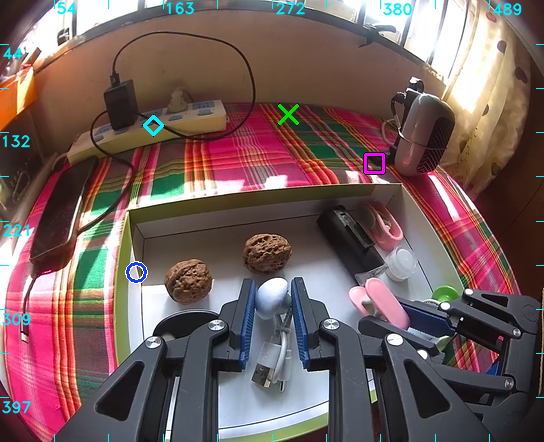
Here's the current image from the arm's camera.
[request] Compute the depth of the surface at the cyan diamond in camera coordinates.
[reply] roughly 22.0 centimetres
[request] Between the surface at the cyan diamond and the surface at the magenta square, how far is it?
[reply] roughly 31.3 centimetres
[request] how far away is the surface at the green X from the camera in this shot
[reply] roughly 33.1 centimetres
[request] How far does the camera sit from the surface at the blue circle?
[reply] roughly 11.8 centimetres
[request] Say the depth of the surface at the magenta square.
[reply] roughly 26.7 centimetres
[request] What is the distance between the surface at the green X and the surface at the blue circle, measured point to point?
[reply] roughly 33.9 centimetres
